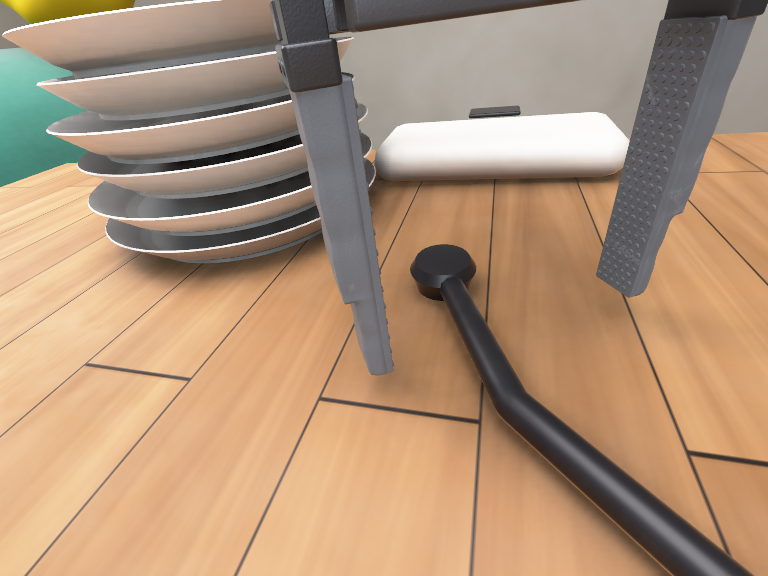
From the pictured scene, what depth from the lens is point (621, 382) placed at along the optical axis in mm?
180

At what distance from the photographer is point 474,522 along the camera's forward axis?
0.138 metres

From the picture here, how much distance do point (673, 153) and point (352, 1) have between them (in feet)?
0.471

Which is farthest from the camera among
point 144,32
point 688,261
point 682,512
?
point 688,261

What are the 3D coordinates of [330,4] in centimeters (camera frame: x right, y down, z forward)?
(-1.5, -8.0, 10.6)

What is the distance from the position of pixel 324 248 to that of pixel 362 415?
177mm

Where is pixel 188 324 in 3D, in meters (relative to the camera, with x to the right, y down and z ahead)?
(-0.134, 0.025, 0.257)

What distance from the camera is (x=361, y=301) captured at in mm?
146

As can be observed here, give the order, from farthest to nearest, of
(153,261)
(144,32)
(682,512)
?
(153,261), (144,32), (682,512)

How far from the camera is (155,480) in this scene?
0.166 metres

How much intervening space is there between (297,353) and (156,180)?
0.534 ft

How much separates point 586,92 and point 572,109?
7.6 centimetres

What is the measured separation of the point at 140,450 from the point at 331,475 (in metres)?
0.096

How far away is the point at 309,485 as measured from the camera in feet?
0.513

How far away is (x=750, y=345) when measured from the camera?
0.189 m

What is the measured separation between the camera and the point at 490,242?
301 mm

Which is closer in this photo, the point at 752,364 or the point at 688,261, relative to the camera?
the point at 752,364

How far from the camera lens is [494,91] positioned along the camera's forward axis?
1658 millimetres

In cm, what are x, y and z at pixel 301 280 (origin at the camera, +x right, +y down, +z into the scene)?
(-6.3, -0.6, 28.7)

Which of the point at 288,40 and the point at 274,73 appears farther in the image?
the point at 274,73

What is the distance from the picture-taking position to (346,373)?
0.205m

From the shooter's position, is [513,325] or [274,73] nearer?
[513,325]

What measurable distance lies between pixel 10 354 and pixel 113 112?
18.0 cm
